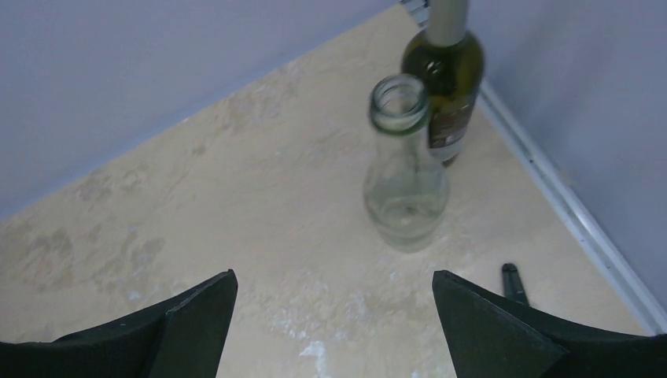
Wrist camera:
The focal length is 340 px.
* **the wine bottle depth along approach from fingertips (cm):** 18.5
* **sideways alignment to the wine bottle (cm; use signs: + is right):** 8.6
